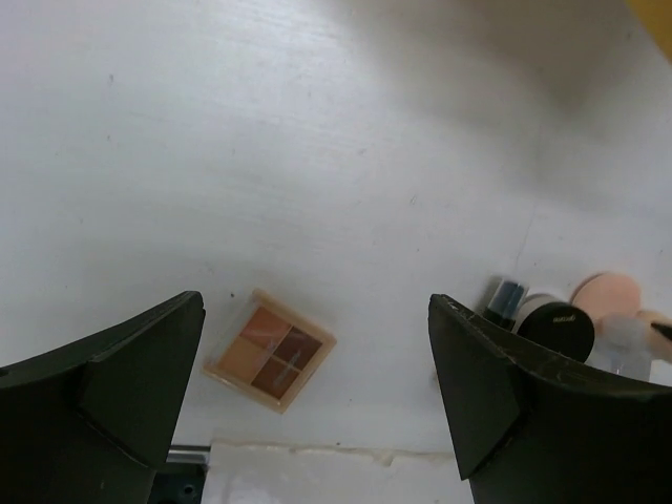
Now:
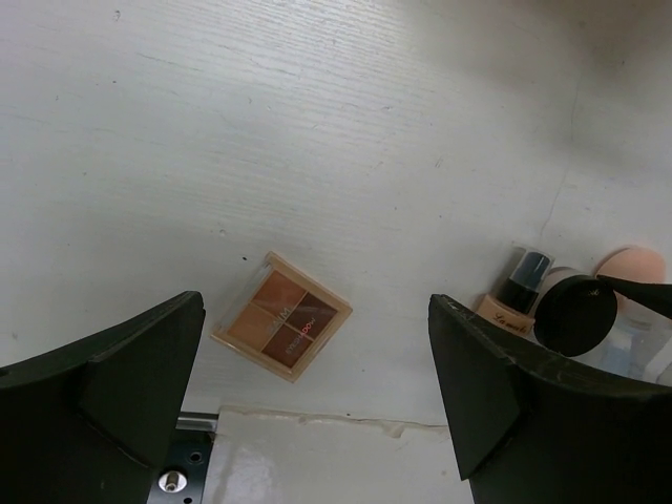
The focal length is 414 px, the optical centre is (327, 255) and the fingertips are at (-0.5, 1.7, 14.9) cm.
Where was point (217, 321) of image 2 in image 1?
[207, 356]
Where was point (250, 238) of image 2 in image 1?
[236, 276]
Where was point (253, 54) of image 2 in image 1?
[235, 108]
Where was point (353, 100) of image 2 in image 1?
[329, 146]
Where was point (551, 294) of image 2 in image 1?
[529, 321]
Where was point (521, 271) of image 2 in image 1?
[498, 300]
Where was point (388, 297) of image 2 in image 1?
[371, 328]
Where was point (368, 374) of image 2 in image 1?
[355, 403]
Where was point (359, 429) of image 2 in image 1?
[350, 459]
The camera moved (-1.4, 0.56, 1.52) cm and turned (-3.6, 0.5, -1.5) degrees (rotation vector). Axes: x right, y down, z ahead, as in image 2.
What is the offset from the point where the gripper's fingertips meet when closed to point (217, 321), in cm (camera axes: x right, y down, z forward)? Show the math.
Match in image 1: (207, 356)
Lens distortion: small
Without the rotation = (207, 356) rotated by (3.6, -0.5, 1.5) degrees = (202, 326)
Disparity in x = 202 − 217 = -15 px
Pixels from centre = 202 − 327 = -125 px
Depth = (focal length × move right − pixels from centre × move ahead) / disparity = (414 × (-1.4) − (-125) × 1.52) / (-15) = (-579.6 − (-190)) / (-15) = -389.6 / (-15) = 26.0 cm
Right of the camera = (x − centre x) × depth / focal length = (217 − 327) × 26.0 / 414 = -6.9 cm
Down from the camera = (y − centre y) × depth / focal length = (321 − 255) × 26.0 / 414 = 4.1 cm
From the fingertips = (right, down, depth) − fingertips = (-6.9, 4.1, 26.0) − (-0.5, 1.7, 14.9) = (-6.4, 2.4, 11.1) cm
Between the fingers? no
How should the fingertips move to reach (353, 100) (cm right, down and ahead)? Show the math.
Match in image 1: (329, 146)
Lens distortion: small
Without the rotation = (329, 146) rotated by (3.6, -0.5, 1.5) degrees = (329, 118)
Disparity in x = 329 − 353 = -24 px
Pixels from centre = 329 − 327 = 2 px
Depth = (focal length × move right − pixels from centre × move ahead) / disparity = (414 × (-1.4) − 2 × 1.52) / (-24) = (-579.6 − 3.04) / (-24) = -582.64 / (-24) = 24.3 cm
Right of the camera = (x − centre x) × depth / focal length = (353 − 327) × 24.3 / 414 = 1.5 cm
Down from the camera = (y − centre y) × depth / focal length = (100 − 255) × 24.3 / 414 = -9.1 cm
From the fingertips = (right, down, depth) − fingertips = (1.5, -9.1, 24.3) − (-0.5, 1.7, 14.9) = (2.0, -10.8, 9.4) cm
Between the fingers? no
